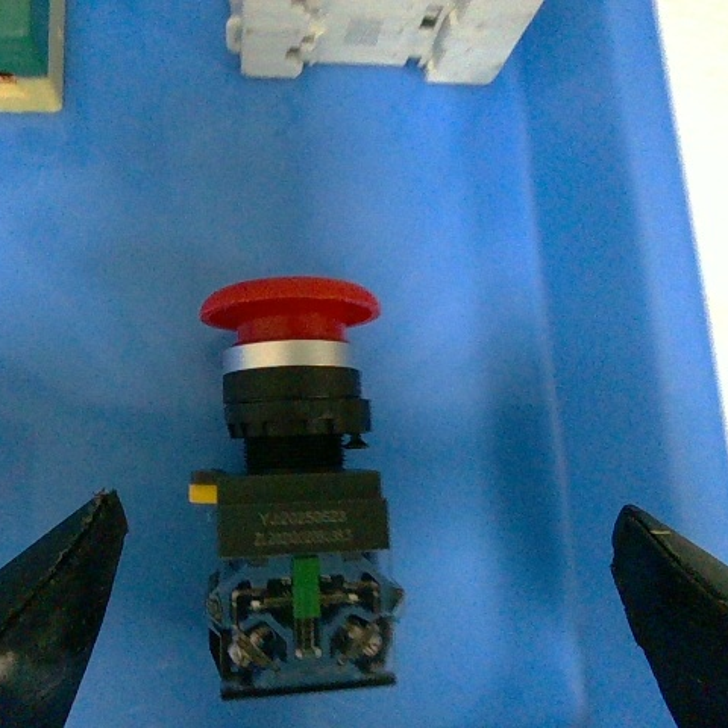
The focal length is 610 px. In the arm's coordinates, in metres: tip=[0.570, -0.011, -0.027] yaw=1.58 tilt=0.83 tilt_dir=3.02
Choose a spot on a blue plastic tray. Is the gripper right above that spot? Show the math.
Blue plastic tray: pixel (20, 266)
Spot straight below the gripper: (344, 505)
Error right in the picture ≈ -0.073 m
Error up in the picture ≈ 0.058 m
Picture right, in the arm's axes = (cos(yaw), sin(yaw)) = (cos(1.58), sin(1.58)) = (-0.009, 1.000)
Picture up, in the arm's axes = (-sin(yaw), cos(yaw)) = (-1.000, -0.009)
Move = error right · picture right + error up · picture up = -0.073 · (-0.009, 1.000) + 0.058 · (-1.000, -0.009) = (-0.057, -0.074) m
Goal = tip + move = (0.570, -0.011) + (-0.057, -0.074) = (0.513, -0.085) m
Length of the move = √((-0.057)² + (-0.074)²) = 0.093 m
Lined up (within 0.02 m)? 0.093 ≥ 0.02, so no
